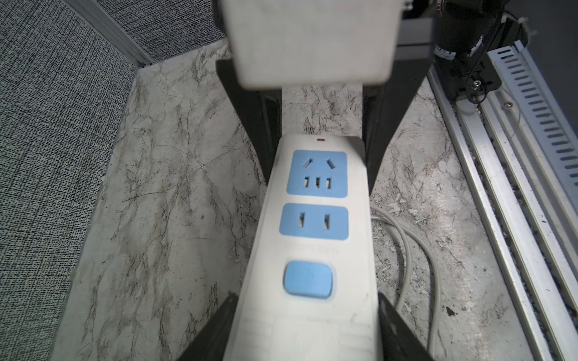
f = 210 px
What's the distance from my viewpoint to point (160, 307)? 13.4 inches
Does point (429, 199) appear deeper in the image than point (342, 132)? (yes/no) No
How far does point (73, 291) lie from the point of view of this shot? 15.9 inches
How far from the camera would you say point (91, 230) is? 17.6 inches
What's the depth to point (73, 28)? 20.5 inches
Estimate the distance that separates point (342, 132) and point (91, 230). 20.9 inches
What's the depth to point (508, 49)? 12.7 inches
